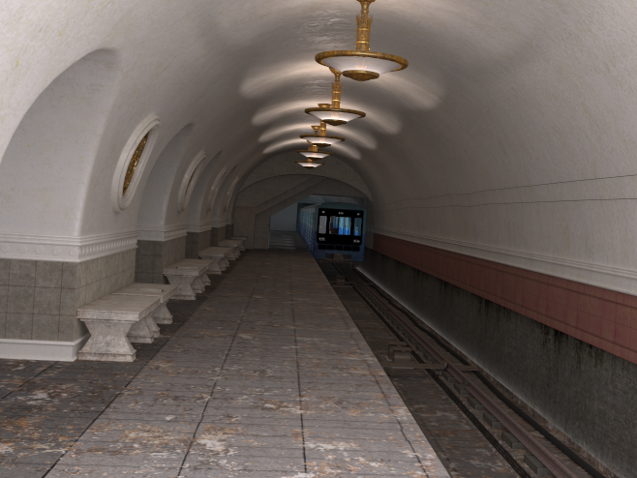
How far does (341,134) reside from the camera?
970 inches

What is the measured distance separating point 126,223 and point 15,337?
2.77 metres

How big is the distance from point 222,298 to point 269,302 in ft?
2.85

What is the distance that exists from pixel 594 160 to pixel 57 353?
593 cm

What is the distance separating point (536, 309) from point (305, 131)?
14347mm

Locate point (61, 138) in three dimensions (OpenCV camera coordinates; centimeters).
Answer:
(-247, -97, 843)

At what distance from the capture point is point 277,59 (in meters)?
12.5

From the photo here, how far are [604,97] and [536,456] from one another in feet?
13.1

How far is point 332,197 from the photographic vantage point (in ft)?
190

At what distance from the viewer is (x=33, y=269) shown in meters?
8.62

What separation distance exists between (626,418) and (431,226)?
12.1 meters

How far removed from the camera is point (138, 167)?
1072 cm

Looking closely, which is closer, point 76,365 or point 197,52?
point 76,365

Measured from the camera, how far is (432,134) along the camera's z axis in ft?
53.5

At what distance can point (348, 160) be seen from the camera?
3155cm

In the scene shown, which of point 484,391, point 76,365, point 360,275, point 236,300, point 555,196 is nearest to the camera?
point 76,365

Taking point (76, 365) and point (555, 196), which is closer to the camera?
point (76, 365)

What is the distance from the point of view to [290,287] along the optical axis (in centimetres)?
1820

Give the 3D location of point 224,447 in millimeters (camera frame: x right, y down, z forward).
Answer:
(-627, 1394, 5842)

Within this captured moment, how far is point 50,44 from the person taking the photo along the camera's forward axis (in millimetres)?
5808

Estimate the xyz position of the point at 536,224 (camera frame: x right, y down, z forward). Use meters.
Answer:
(3.08, -0.20, 11.94)

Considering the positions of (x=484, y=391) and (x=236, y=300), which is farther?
(x=236, y=300)

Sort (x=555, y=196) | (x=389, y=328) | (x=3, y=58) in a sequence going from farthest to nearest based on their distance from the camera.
1. (x=389, y=328)
2. (x=555, y=196)
3. (x=3, y=58)
